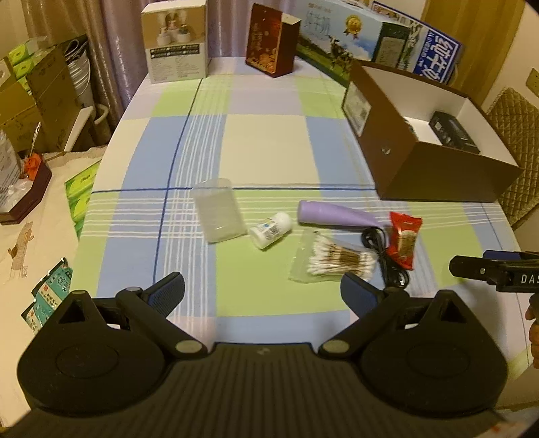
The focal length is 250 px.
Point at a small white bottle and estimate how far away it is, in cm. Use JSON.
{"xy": [270, 230], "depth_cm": 28.4}
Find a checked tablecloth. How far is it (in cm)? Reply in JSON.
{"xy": [262, 151], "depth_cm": 38.9}
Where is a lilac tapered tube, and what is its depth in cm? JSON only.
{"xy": [337, 215], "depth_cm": 30.7}
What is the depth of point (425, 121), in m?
0.496
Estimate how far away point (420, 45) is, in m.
0.448
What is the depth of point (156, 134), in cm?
39.4
